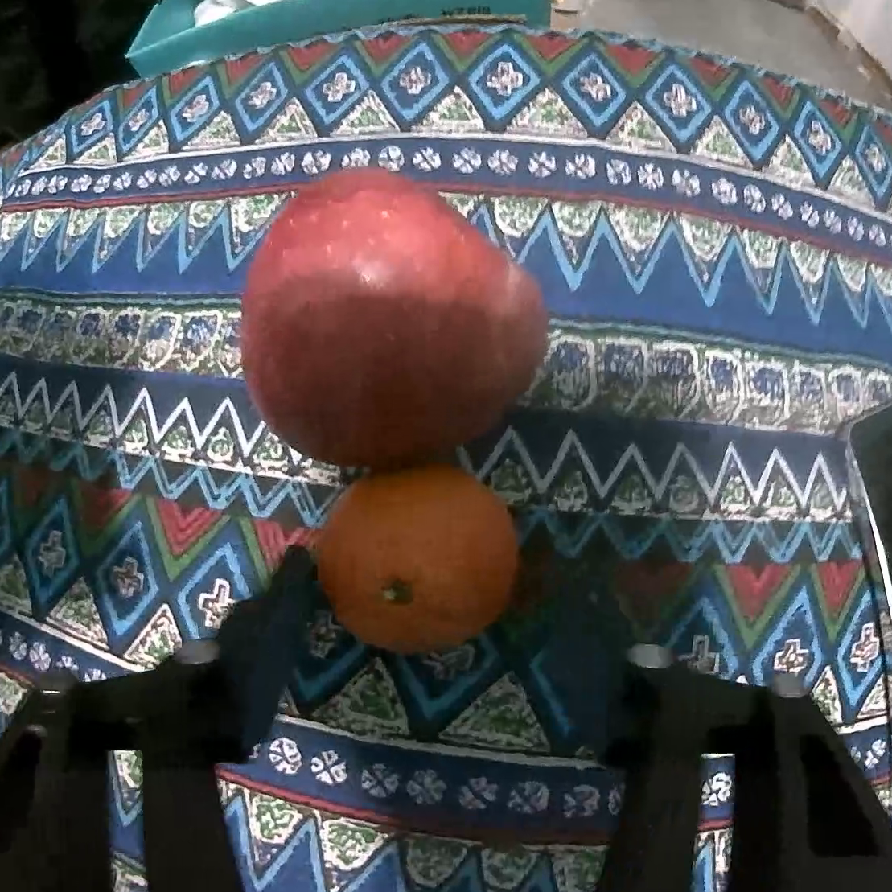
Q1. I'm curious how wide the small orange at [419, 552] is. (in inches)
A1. 1.7 in, roughly.

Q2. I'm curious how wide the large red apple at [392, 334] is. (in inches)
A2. 2.4 in, roughly.

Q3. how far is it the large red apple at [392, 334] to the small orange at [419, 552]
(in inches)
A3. roughly 1.6 in

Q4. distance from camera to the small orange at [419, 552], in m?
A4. About 0.095 m from the camera.

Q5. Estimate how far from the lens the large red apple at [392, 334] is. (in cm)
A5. Maybe 8.4 cm.

